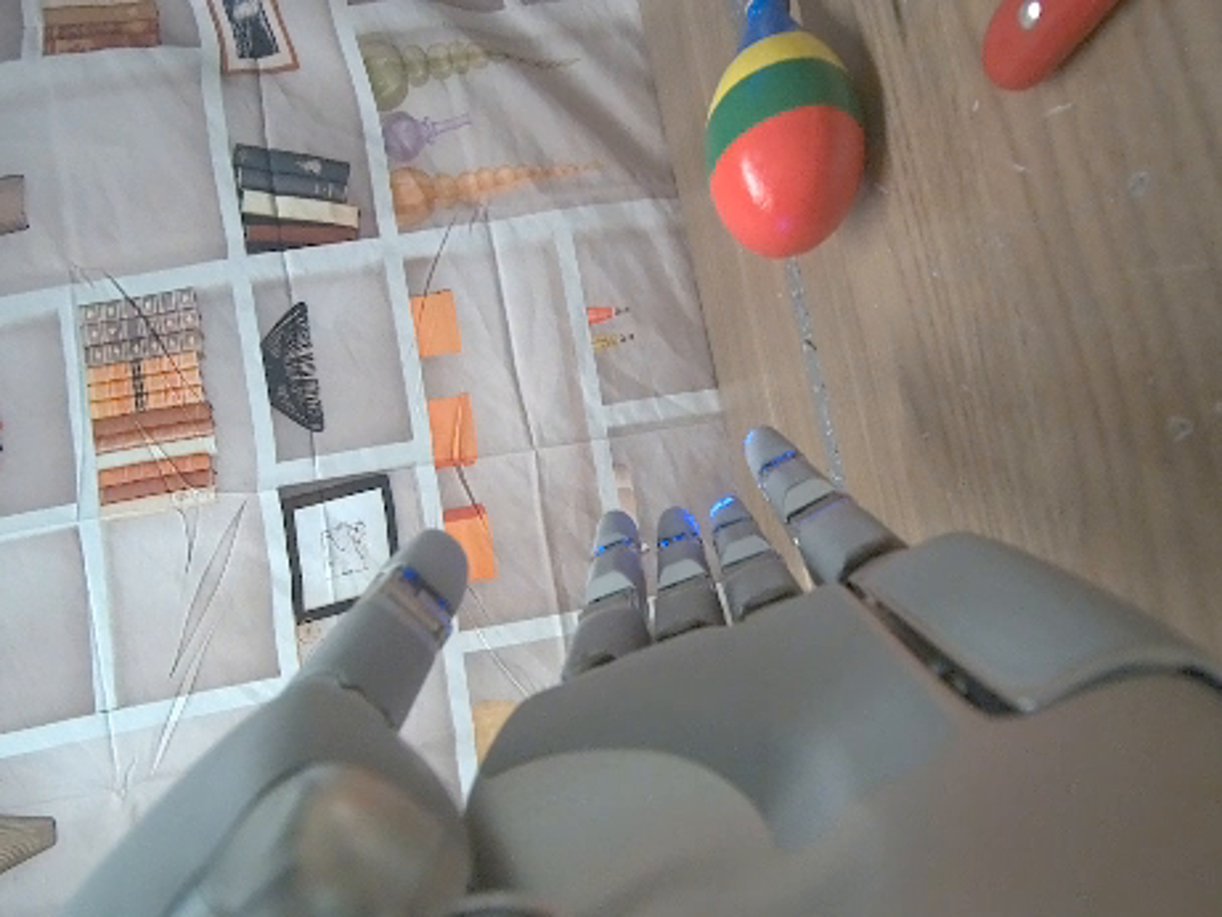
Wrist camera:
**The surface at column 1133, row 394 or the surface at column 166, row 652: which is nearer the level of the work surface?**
the surface at column 1133, row 394

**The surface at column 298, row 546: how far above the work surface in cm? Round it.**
39 cm

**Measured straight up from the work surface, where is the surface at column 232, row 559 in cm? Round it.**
45 cm

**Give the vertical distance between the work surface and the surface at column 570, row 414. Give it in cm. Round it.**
14 cm

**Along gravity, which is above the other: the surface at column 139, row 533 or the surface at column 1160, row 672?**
the surface at column 139, row 533

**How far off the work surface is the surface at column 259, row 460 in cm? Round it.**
42 cm

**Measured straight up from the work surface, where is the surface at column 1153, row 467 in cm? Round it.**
0 cm

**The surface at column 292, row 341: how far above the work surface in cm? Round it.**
37 cm

